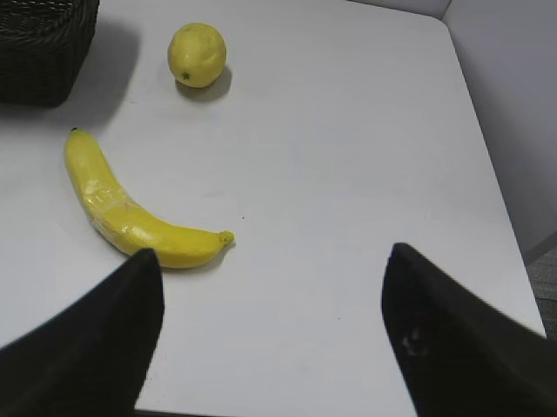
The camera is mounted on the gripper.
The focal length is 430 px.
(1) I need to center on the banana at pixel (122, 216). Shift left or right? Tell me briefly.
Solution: Easy: left.
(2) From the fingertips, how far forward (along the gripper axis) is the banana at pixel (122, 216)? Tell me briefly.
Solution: Roughly 22.1 centimeters.
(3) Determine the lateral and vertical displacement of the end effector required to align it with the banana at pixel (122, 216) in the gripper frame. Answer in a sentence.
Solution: The gripper should go 12.5 centimeters to the left and 9.3 centimeters down.
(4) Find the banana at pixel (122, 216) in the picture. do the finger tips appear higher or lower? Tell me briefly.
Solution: In the picture, the finger tips appear lower than the banana at pixel (122, 216).
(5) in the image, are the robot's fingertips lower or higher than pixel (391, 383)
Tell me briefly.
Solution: The robot's fingertips are higher in the image.
